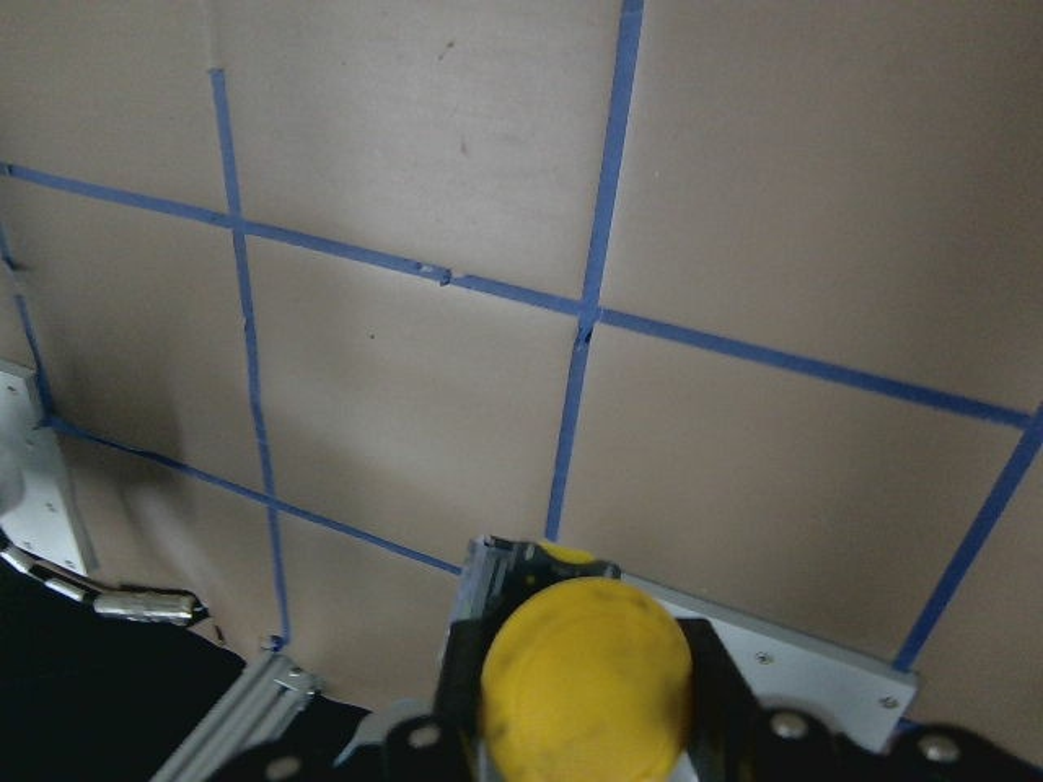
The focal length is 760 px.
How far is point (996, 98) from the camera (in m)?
0.319
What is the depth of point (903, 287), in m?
0.371
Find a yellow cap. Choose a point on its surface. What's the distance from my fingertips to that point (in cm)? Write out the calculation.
Where the fingertips would meet: at (580, 663), depth ≈ 16.0 cm
Yellow cap: at (589, 667), depth ≈ 13.2 cm
Ahead = object depth - fingertip depth = 13.2 - 16.0 = -2.8 cm
Right of the fingertips ≈ -0.1 cm
Down from the fingertips ≈ -1.0 cm
Straight-line distance = √(ahead² + right² + down²) = √((-2.8)² + (-0.1)² + (-1.0)²) = 3.0 cm
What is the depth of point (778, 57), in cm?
34.2
